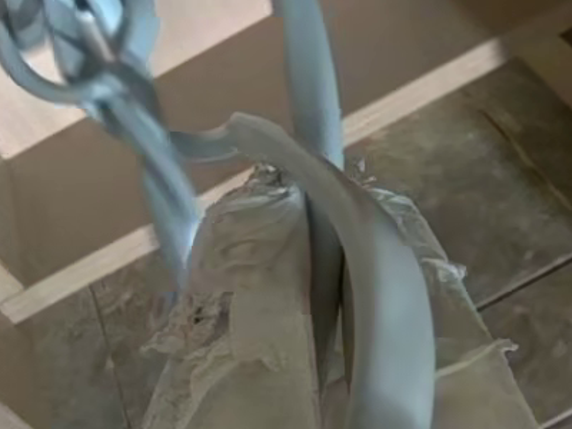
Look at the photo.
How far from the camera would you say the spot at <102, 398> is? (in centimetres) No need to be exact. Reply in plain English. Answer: The spot at <102, 398> sits about 60 cm away.
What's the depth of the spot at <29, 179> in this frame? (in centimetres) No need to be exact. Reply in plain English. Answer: The camera is 57 cm from the spot at <29, 179>.
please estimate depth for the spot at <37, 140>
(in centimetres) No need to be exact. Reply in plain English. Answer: I'd estimate 60 cm.
